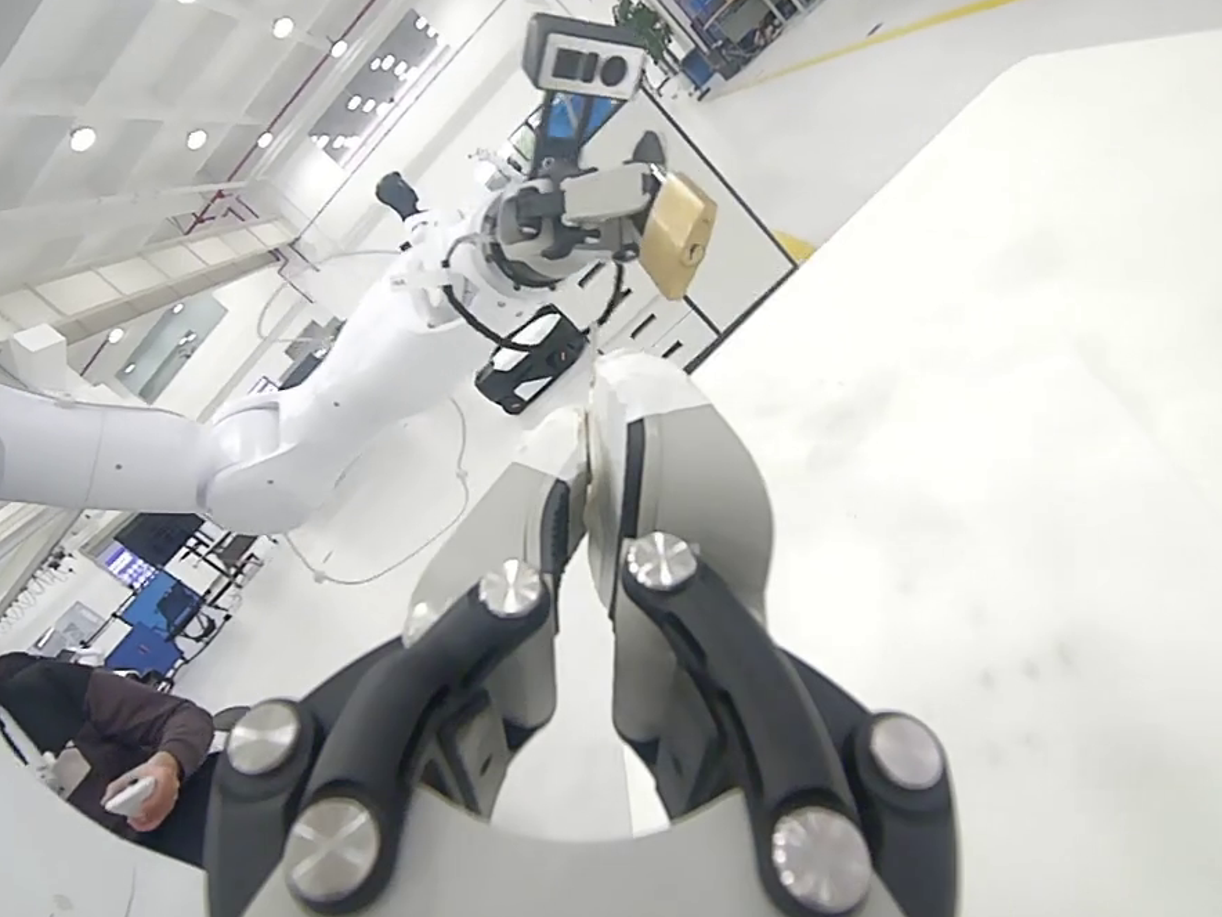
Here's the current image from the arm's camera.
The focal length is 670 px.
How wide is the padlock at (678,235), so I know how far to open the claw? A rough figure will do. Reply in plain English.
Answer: Somewhere near 3 centimetres.
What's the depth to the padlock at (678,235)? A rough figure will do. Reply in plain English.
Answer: 27 centimetres or so.
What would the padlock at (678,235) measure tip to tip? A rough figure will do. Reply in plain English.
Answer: Best guess, 5 centimetres.
